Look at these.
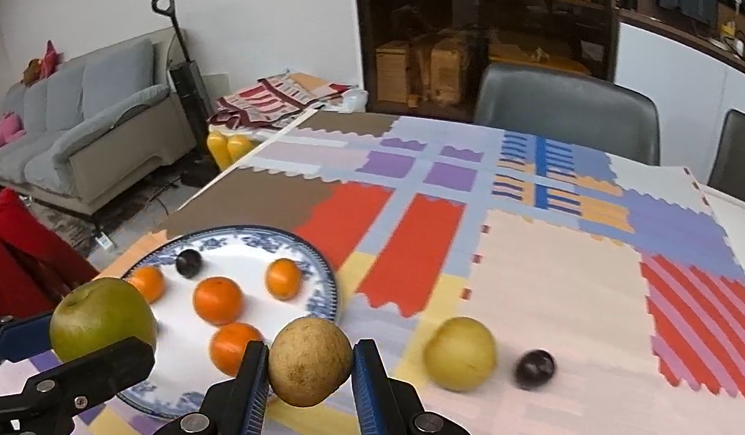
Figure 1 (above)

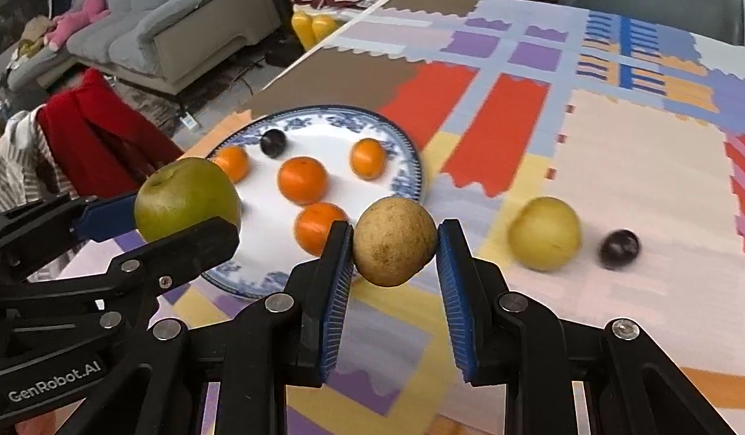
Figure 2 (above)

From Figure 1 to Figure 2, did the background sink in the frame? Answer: No.
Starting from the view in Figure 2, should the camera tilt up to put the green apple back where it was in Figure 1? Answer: Yes.
